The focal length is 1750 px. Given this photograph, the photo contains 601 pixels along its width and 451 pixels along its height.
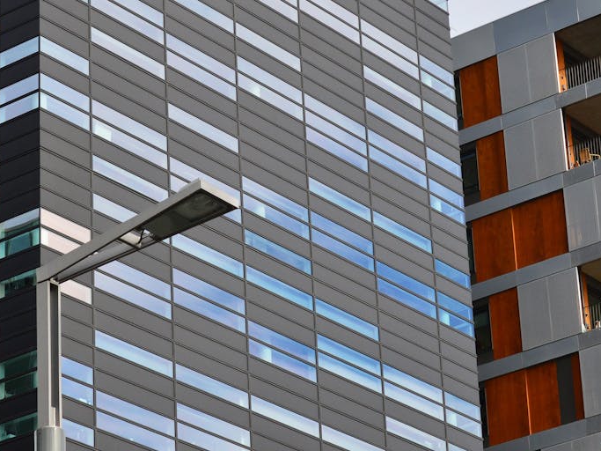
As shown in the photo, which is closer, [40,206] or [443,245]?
[40,206]

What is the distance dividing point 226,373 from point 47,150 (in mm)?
9919

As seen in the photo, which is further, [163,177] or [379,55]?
[379,55]

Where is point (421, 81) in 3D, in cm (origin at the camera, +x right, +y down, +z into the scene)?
(520, -621, 7578)

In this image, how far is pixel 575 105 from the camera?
77515mm

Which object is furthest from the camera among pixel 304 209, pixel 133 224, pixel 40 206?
pixel 304 209

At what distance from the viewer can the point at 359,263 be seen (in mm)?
68328

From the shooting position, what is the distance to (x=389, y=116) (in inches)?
2877

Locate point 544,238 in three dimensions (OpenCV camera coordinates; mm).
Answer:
(10625, 556, 76568)

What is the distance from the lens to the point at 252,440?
60.2 m

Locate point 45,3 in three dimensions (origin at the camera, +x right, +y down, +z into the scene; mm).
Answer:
(-8684, -7561, 59665)

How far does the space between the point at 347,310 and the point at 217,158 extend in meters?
8.03

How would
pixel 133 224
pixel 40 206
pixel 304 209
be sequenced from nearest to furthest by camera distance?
1. pixel 133 224
2. pixel 40 206
3. pixel 304 209

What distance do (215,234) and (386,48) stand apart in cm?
1592

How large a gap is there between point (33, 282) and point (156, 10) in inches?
503

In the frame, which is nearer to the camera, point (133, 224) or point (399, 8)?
point (133, 224)

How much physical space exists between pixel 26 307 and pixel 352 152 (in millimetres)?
19246

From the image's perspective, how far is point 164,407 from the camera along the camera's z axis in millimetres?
57442

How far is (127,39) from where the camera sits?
61994 mm

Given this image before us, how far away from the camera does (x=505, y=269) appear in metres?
77.2

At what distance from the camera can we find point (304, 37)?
70.1 m

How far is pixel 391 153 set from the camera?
72462 millimetres

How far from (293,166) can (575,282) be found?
14.7 m
